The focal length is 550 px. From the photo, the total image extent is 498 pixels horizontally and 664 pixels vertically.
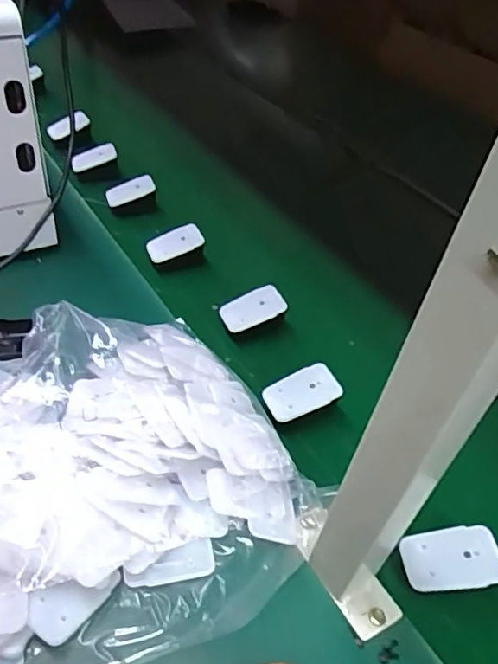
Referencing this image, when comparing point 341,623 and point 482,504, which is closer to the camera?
point 341,623

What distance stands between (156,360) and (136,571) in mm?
197

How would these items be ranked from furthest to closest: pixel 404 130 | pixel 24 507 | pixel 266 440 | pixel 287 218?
pixel 404 130 > pixel 287 218 > pixel 266 440 > pixel 24 507

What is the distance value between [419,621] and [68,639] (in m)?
0.252

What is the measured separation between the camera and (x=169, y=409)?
0.458 metres

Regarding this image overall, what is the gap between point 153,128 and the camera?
50.79 inches

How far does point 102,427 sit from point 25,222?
12.36 inches

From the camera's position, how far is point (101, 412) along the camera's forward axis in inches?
17.95

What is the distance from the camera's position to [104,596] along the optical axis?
386 millimetres

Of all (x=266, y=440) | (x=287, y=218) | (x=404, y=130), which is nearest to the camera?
(x=266, y=440)

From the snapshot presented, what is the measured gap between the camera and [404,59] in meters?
1.524

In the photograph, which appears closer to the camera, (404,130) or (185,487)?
(185,487)

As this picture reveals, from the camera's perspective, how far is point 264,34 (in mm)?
1582

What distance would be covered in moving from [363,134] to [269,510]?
53.14 inches

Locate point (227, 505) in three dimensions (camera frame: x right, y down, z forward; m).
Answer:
(-0.018, 0.139, 0.439)

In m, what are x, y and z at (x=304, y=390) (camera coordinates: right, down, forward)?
(0.052, 0.056, 0.534)

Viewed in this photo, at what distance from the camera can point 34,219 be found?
0.642 meters

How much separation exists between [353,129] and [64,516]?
4.667 feet

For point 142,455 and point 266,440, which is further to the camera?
point 266,440

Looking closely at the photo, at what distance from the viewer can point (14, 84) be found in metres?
0.533

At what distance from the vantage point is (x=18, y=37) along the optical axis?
19.92 inches

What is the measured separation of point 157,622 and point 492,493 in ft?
1.036

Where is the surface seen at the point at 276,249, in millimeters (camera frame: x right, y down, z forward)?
(57, -182, 1242)
